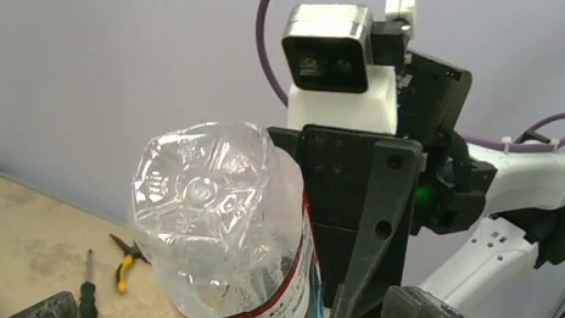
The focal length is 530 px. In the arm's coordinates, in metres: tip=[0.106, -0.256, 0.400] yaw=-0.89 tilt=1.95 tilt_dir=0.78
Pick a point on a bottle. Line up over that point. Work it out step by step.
Bottle: pixel (218, 201)
Spot straight below the gripper: (239, 297)
Offset right in the image ~ -0.012 m
Offset up in the image ~ 0.004 m
Image right, in the arm's axes = (cos(yaw), sin(yaw)) = (cos(-0.89), sin(-0.89)) = (0.629, -0.777)
Image up, in the arm's axes = (-sin(yaw), cos(yaw)) = (0.777, 0.629)
Move = offset right * image right + offset up * image up = -0.012 * (0.629, -0.777) + 0.004 * (0.777, 0.629) = (-0.004, 0.012) m
New position = tip + move = (0.106, -0.256) + (-0.004, 0.012) = (0.102, -0.244) m
Length of the move = sqrt((-0.004)**2 + 0.012**2) = 0.013 m
Lined up already (within 0.02 m)? 0.013 < 0.02, so yes
